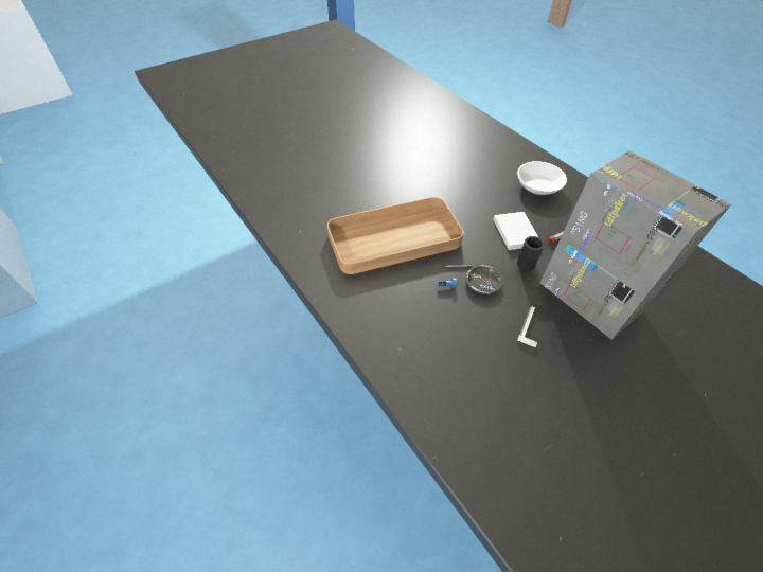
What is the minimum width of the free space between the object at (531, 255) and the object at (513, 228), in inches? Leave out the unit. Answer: 0.7
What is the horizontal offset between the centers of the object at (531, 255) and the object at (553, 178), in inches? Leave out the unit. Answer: 8.1
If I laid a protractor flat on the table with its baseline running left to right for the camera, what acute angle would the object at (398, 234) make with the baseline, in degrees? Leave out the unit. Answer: 19
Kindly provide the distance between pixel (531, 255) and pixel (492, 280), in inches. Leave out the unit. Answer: 2.7
